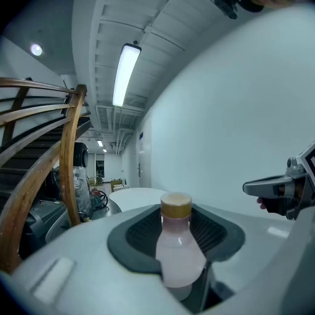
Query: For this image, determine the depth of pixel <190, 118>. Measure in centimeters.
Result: 73.1cm.
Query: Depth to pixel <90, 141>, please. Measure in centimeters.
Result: 336.8cm.
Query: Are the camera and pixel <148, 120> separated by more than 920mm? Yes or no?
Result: Yes.
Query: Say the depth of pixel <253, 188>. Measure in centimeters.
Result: 12.2cm.
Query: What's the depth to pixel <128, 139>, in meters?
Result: 3.559m.
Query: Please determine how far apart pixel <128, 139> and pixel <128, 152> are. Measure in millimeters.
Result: 508mm.
